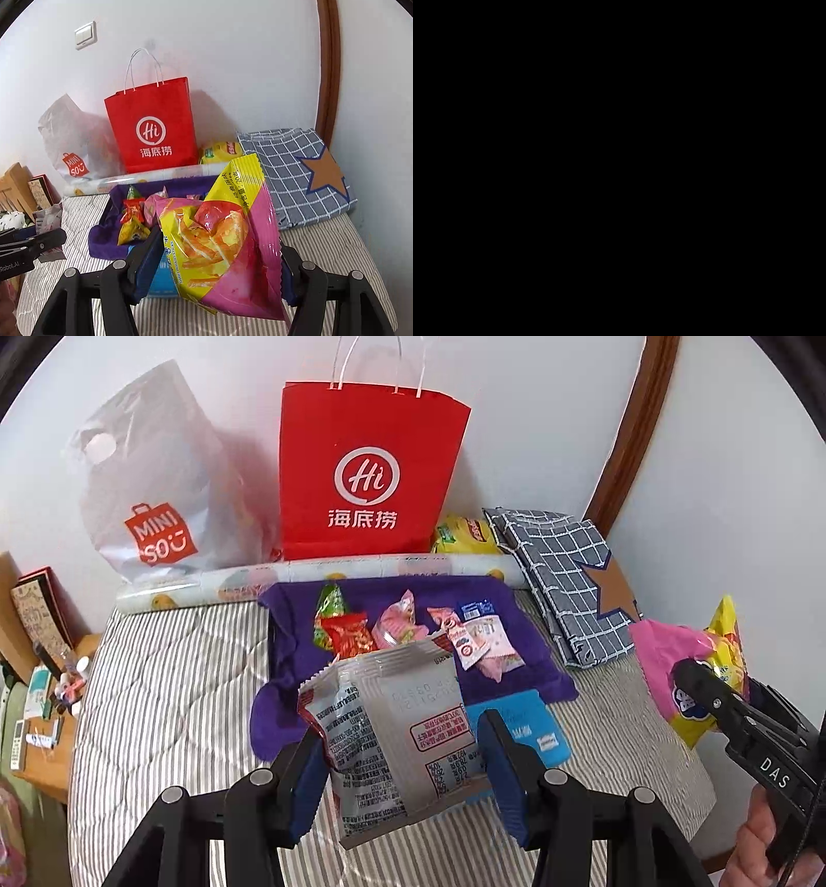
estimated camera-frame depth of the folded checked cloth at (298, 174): 16.9 inches.
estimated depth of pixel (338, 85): 17.1 inches.
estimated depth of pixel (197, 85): 20.1 inches.
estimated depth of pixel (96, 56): 16.5 inches.
